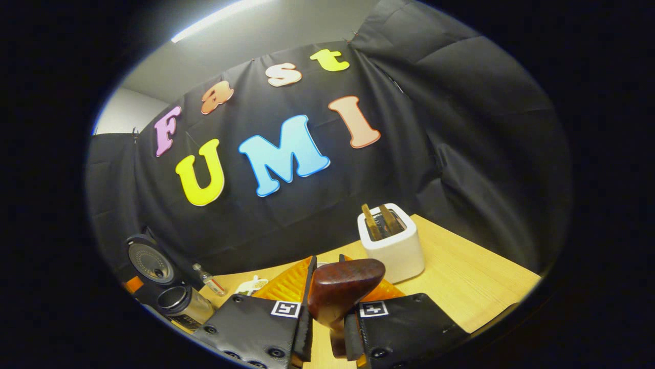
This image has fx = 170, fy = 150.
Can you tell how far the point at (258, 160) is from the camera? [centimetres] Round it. 68 cm
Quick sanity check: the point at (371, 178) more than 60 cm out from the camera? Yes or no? yes
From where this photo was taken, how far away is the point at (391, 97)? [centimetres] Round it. 71 cm
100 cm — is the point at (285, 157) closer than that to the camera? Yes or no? yes
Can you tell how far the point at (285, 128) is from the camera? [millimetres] 696 mm
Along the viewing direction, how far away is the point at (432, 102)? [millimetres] 553 mm
